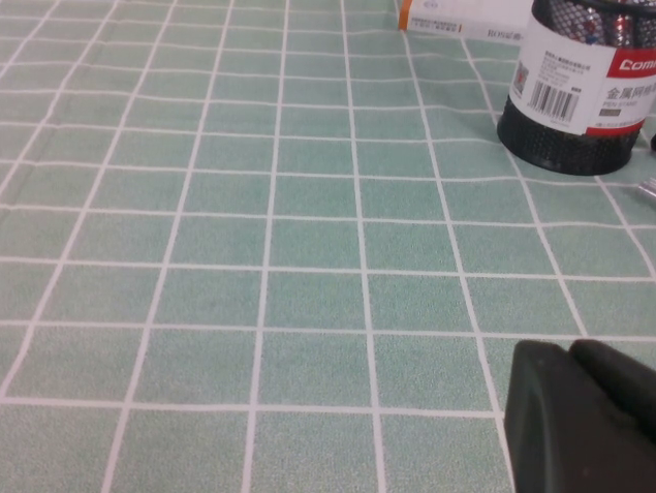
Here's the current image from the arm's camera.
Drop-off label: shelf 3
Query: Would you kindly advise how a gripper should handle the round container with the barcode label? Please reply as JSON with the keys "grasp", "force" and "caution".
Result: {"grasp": "close the fingers around the sides or pinch the rim", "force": "gentle to moderate", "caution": "keep it upright and avoid denting the sides or tearing the label"}
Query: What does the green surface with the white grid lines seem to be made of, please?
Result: Fabric, like a tablecloth
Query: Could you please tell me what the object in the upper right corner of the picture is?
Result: It is a round black mesh container, like a pen holder, with a red and white label around it.
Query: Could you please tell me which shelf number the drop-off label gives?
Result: The drop-off label gives shelf number 3.
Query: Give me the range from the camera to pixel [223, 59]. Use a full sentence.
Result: The scene depth at pixel [223, 59] is 20.0 inches.
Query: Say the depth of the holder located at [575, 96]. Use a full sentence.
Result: The holder located at [575, 96] lies at roughly 14.0 inches from the camera.
